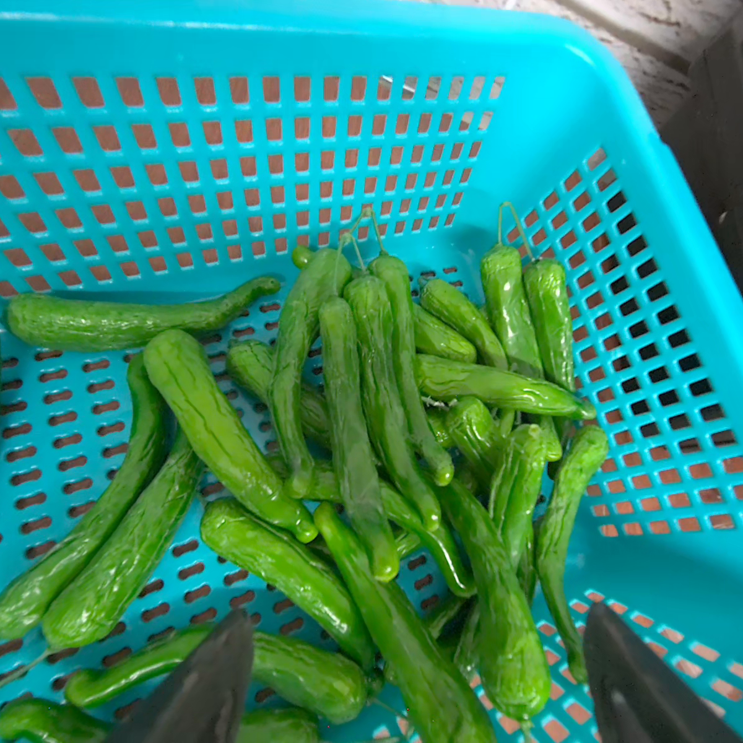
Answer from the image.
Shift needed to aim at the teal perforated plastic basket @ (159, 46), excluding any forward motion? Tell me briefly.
Move the gripper 7 cm left and 11 cm up.
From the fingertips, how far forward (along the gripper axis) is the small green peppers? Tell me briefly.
The small green peppers: 8 cm.
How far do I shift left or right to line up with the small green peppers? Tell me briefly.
3 cm left or so.
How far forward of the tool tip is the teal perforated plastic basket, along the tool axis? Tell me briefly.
8 cm in the pointing direction.
